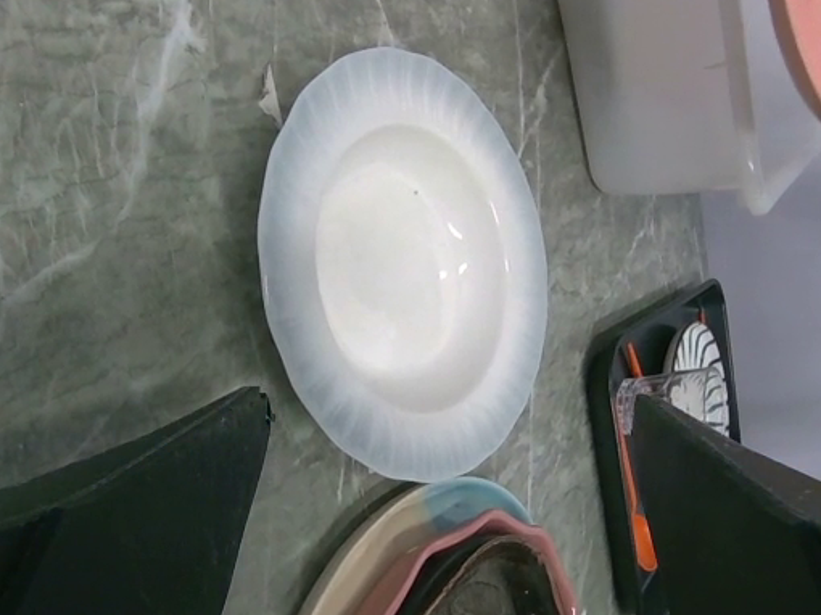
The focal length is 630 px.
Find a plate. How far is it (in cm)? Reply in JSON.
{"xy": [403, 263], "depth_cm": 29.5}
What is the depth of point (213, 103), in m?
0.230
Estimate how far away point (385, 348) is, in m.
0.282
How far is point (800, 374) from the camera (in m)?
0.773
